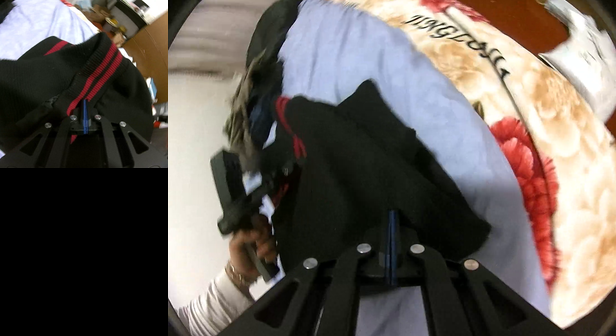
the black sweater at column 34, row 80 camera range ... 10 cm
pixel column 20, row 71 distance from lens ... 10 cm
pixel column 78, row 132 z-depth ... 6 cm
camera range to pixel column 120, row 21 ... 114 cm
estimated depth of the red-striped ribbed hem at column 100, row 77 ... 11 cm
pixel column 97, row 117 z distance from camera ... 7 cm
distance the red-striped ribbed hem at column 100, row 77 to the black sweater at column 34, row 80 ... 9 cm
